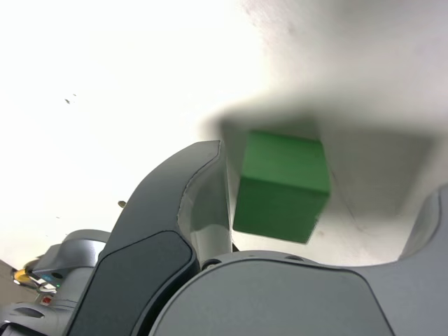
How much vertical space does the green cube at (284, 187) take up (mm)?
45 millimetres
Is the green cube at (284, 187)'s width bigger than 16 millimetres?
Yes
